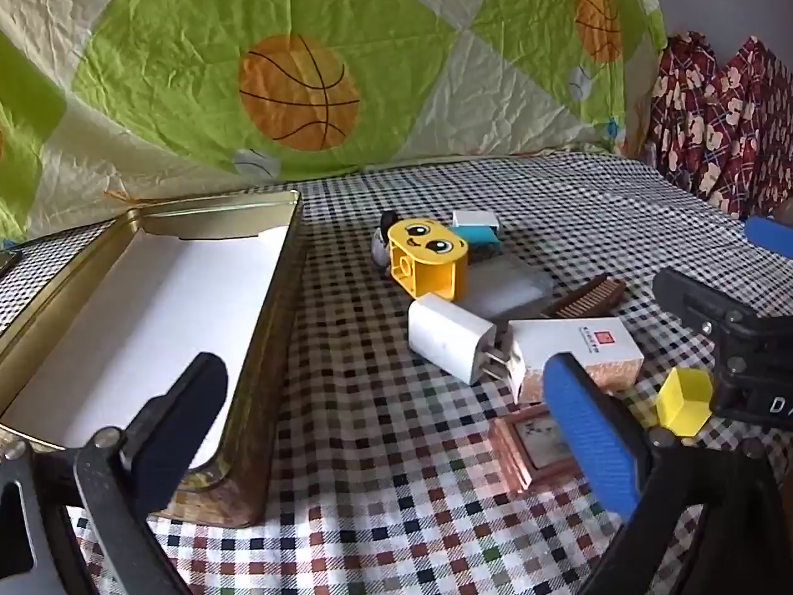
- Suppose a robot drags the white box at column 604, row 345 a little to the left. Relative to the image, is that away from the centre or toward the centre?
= toward the centre
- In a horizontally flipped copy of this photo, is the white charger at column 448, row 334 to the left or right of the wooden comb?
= right
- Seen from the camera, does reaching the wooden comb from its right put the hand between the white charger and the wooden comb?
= no
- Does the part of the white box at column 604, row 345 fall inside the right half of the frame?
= yes
